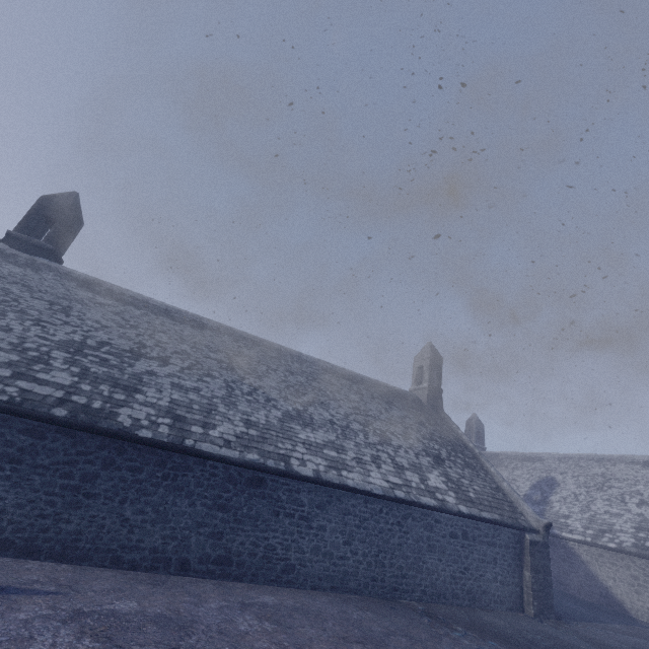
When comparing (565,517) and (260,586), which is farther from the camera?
(565,517)

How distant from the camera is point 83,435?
323 inches

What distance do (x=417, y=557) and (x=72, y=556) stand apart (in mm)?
9995

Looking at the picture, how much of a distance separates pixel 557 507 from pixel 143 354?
90.1ft

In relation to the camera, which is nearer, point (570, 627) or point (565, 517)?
point (570, 627)

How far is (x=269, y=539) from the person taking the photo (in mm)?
9273

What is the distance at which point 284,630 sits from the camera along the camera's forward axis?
21.6 ft

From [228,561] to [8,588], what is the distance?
4.53 m

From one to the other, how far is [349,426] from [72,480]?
9.40m

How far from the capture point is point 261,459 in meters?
9.80

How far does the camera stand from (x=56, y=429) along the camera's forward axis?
8000 millimetres

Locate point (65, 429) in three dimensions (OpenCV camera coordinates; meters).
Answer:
(-6.45, 2.61, 8.08)

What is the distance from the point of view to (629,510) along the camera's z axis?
1947 cm

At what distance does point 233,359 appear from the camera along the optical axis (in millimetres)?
14594

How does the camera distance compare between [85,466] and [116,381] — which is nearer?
[85,466]

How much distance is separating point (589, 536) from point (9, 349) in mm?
28921

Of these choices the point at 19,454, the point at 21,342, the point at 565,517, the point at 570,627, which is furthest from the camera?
the point at 565,517

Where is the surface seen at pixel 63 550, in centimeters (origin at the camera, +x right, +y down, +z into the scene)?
(-595, 514, 739)

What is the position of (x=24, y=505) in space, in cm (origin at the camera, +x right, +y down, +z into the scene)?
(-678, 410, 734)

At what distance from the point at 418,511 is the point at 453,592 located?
285 centimetres

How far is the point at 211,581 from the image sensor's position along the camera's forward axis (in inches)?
326

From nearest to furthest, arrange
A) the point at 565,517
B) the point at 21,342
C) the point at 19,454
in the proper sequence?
the point at 19,454
the point at 21,342
the point at 565,517

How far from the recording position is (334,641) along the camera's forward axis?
661cm
